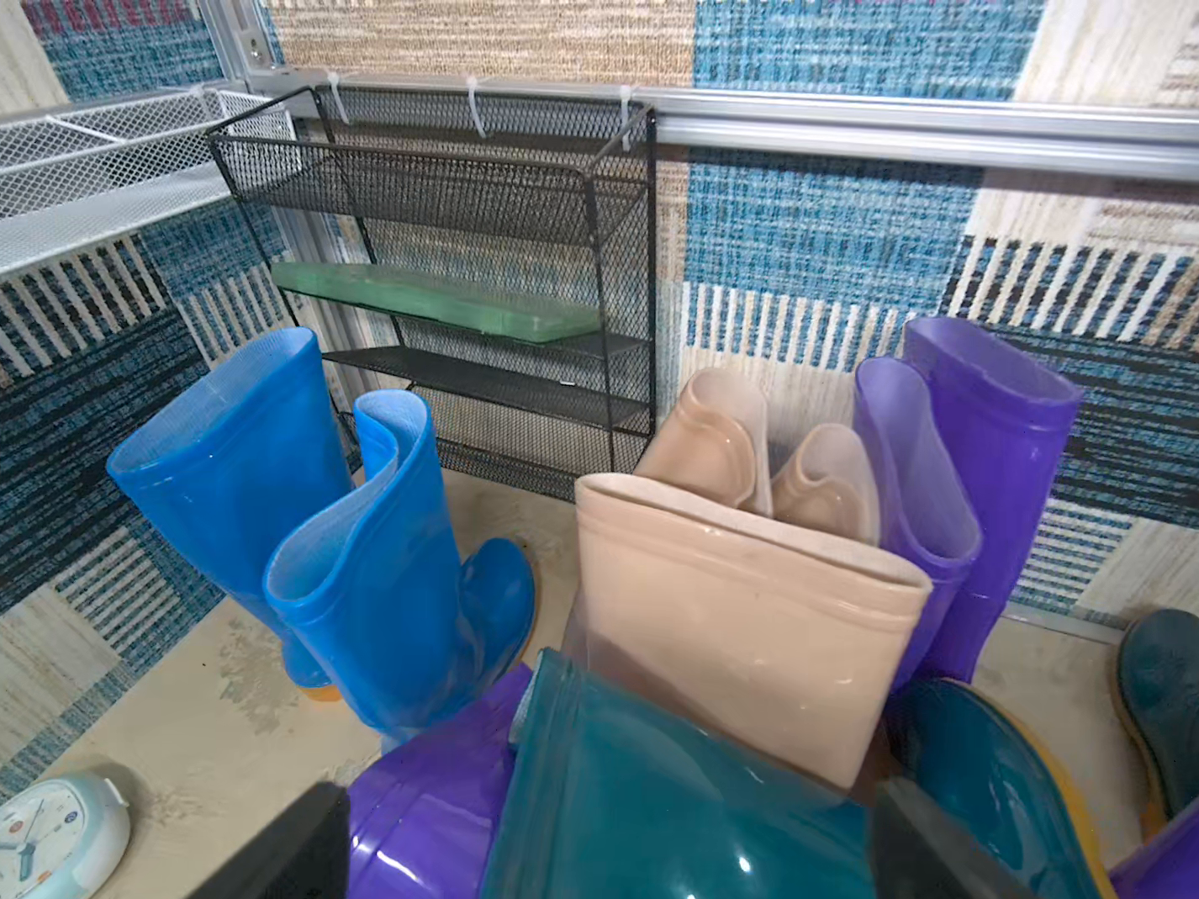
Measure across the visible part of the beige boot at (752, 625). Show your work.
Real span ≈ 15.3 cm
Edge pixels: (579, 557), (890, 680)
Span in pixels = sqrt((890 - 579)^2 + (680 - 557)^2) = 334 px
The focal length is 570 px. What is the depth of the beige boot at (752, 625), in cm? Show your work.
Depth = focal length * real span / span in pixels = 570 * 15.3 / 334 = 26.1 cm
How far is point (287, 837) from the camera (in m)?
0.080
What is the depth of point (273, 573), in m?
0.273
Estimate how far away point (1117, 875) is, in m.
0.249
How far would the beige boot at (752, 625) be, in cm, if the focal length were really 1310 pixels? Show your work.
Depth = focal length * real span / span in pixels = 1310 * 15.3 / 334 = 60.0 cm
